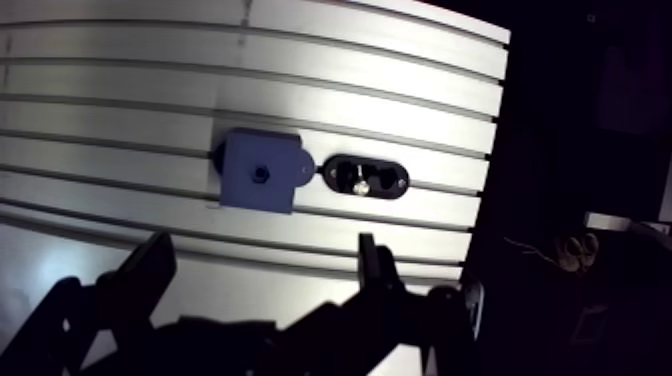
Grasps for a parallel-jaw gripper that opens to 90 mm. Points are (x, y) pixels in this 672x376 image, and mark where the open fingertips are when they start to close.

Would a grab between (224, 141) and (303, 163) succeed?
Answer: Yes

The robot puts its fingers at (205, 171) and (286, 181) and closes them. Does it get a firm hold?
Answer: No

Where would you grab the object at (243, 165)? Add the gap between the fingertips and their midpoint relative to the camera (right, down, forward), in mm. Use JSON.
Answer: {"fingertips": [[219, 162], [303, 174]], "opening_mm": 90, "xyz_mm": [-75, -32, 401]}

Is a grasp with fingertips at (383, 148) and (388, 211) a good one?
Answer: Yes

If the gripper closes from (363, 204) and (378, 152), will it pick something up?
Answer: Yes

